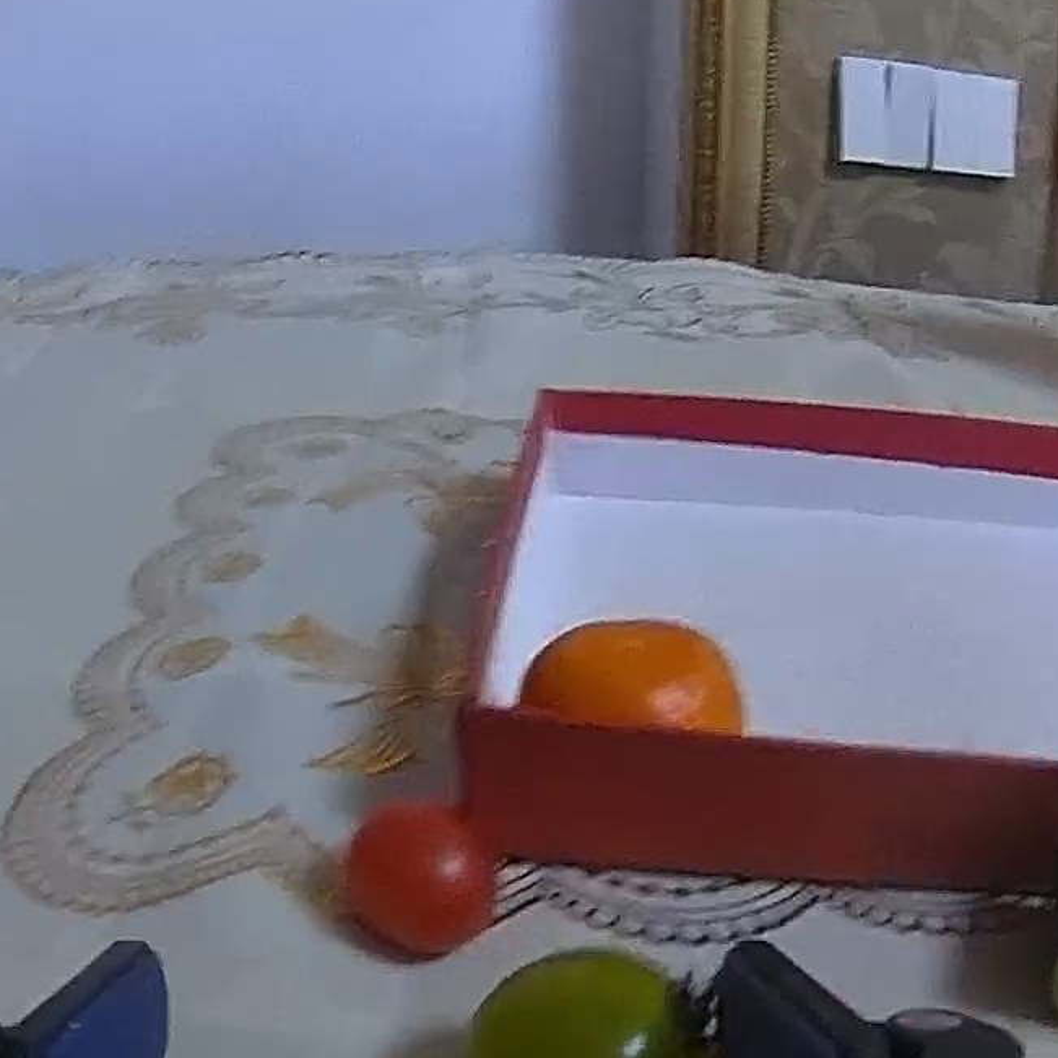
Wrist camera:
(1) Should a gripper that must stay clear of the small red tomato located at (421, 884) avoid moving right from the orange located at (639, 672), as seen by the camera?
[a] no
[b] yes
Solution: [a]
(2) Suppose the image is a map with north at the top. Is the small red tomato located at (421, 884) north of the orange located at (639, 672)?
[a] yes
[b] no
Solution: [b]
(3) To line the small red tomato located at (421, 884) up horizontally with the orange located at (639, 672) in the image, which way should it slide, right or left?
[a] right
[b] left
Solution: [a]
